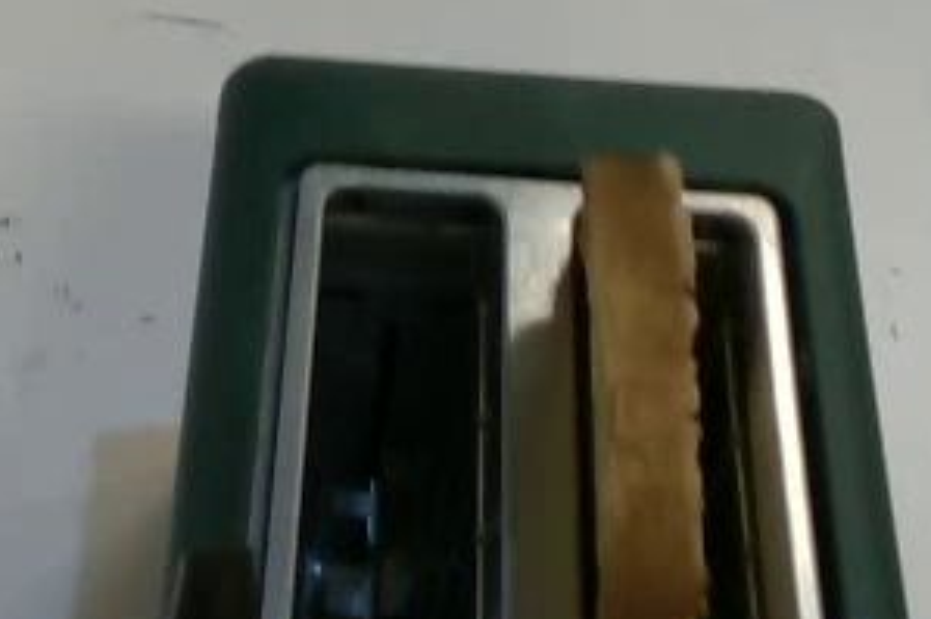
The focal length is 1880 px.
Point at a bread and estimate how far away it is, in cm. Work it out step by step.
Location: (642, 455)
Edge pixels: (593, 509), (702, 507)
Size in pixels = √((702 - 593)² + (509 - 507)²) = 109 px
Actual size ≈ 1.6 cm
Distance = focal length × actual size / size in pixels = 1880 × 1.6 / 109 = 27.6 cm
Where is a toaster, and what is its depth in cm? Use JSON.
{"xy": [521, 116], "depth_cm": 37.5}
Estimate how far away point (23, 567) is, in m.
0.487
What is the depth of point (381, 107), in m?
0.376
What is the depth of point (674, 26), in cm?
62.3
